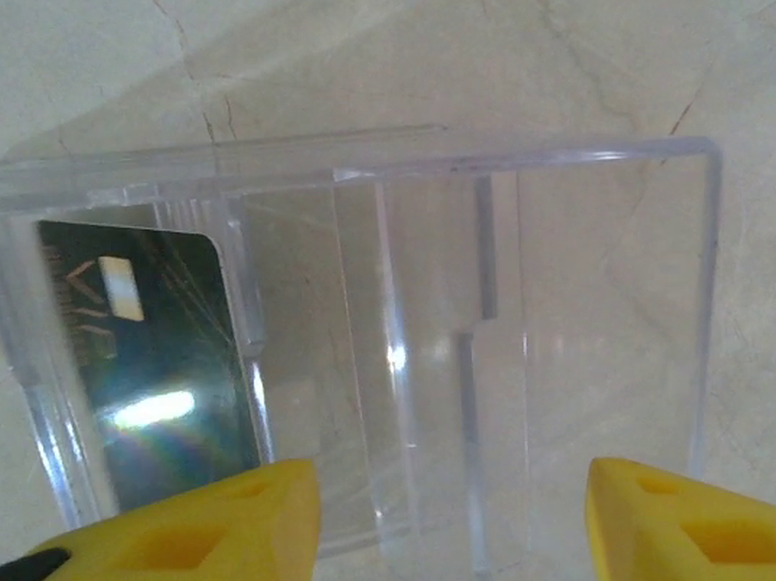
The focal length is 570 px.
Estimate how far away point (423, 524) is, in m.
0.159
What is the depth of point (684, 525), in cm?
6.8
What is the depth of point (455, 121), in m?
0.132
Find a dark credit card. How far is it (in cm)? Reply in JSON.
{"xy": [140, 291], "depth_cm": 11.1}
